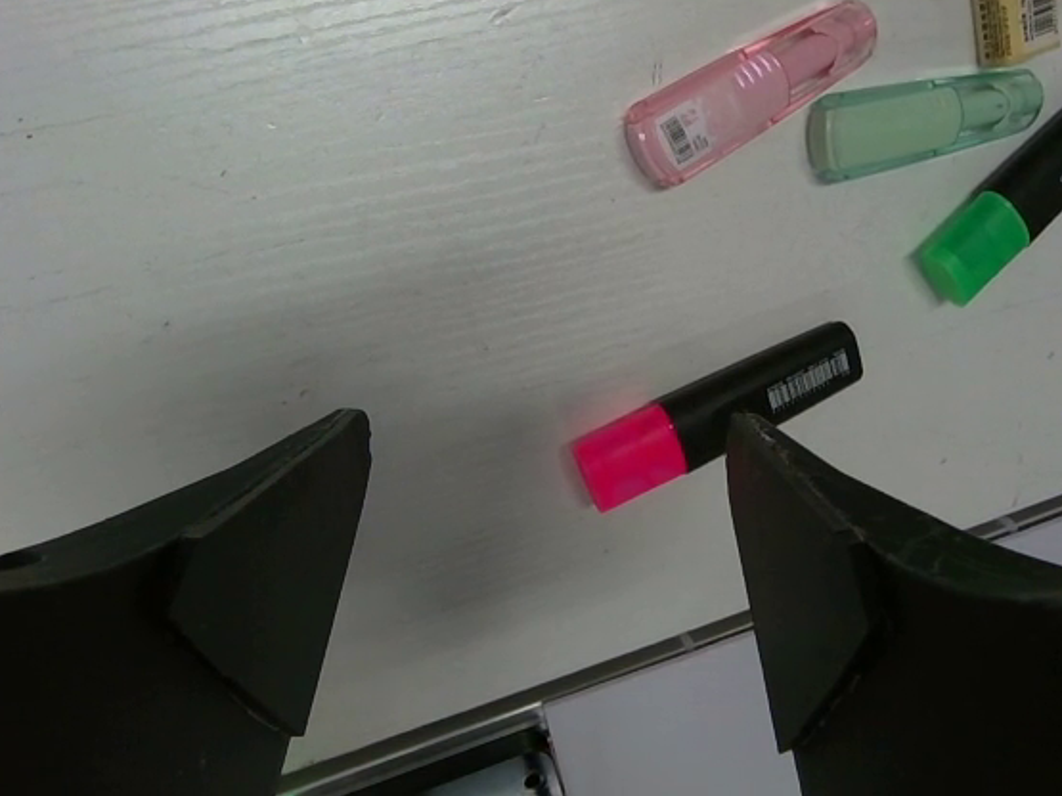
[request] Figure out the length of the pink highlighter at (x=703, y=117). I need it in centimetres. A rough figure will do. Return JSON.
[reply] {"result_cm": 9}
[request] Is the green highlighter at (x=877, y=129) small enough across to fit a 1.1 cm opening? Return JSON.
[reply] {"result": false}
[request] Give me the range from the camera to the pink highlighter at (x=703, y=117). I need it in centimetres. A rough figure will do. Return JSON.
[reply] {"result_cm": 22}
